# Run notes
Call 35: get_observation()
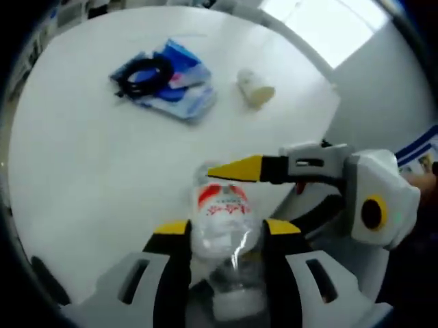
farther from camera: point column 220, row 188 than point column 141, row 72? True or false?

False.

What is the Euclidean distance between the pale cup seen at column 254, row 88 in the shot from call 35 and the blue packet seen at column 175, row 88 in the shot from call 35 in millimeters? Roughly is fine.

Just about 165 millimetres.

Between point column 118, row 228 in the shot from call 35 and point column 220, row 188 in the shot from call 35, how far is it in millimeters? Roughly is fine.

~153 millimetres

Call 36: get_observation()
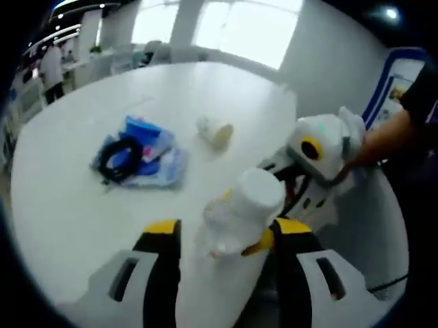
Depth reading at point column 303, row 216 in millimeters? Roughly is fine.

About 145 millimetres.

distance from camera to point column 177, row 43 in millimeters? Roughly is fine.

I'd estimate 2206 millimetres.

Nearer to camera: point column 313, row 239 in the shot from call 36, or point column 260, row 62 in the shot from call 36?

Point column 313, row 239 in the shot from call 36, I think.

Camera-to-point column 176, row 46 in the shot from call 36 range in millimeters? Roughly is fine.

About 2236 millimetres from the camera.

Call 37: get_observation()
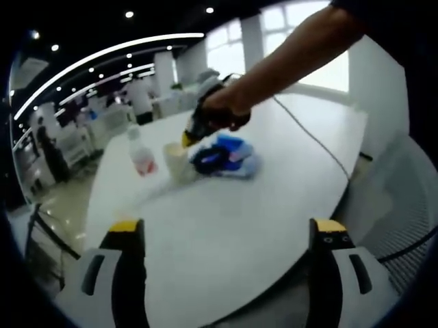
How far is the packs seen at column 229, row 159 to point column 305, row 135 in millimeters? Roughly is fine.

About 386 millimetres.

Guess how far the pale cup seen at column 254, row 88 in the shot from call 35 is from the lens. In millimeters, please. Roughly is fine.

The depth is 279 millimetres.

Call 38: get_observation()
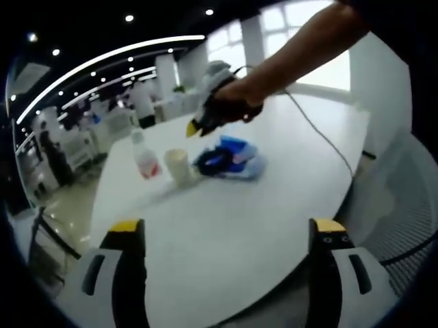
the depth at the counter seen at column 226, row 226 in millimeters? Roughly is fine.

The counter seen at column 226, row 226 sits about 259 millimetres away.

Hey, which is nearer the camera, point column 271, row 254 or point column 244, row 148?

Point column 271, row 254 is nearer the lens.

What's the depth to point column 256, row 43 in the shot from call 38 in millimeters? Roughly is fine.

Estimated at 2348 millimetres.

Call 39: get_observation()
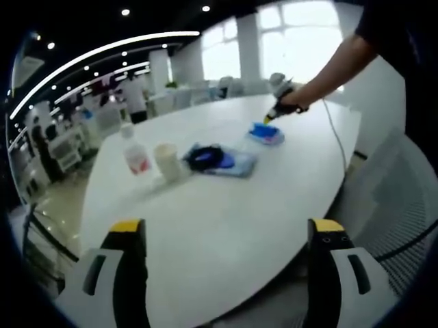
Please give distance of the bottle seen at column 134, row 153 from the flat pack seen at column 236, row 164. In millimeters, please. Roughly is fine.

Estimated: 265 millimetres.

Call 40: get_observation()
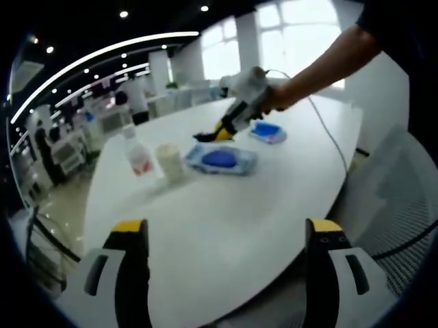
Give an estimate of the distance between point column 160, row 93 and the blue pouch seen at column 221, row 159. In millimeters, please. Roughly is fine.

approx 5703 millimetres

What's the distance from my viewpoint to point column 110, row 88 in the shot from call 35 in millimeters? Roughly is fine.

I'd say 188 millimetres.

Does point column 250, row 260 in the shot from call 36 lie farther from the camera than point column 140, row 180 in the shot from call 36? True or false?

False.

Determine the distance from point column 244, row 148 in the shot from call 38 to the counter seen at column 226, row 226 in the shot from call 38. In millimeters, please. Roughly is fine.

That's roughly 240 millimetres.

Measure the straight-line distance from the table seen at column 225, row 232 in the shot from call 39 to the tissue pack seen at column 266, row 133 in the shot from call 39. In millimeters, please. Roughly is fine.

It comes to 417 millimetres.

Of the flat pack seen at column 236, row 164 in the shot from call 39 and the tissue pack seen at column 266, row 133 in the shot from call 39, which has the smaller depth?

The flat pack, I think.

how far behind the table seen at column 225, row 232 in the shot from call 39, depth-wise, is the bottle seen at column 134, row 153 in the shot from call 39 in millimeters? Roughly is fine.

The bottle seen at column 134, row 153 in the shot from call 39 sits 41 millimetres further back.

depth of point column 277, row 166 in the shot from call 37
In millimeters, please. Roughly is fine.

About 399 millimetres from the camera.

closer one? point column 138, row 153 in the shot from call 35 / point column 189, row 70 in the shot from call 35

Going with point column 138, row 153 in the shot from call 35.

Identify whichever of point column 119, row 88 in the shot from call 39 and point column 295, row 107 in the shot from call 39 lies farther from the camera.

Point column 119, row 88 in the shot from call 39 is more distant.

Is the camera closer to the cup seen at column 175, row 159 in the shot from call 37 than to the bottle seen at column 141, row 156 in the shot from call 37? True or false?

False.

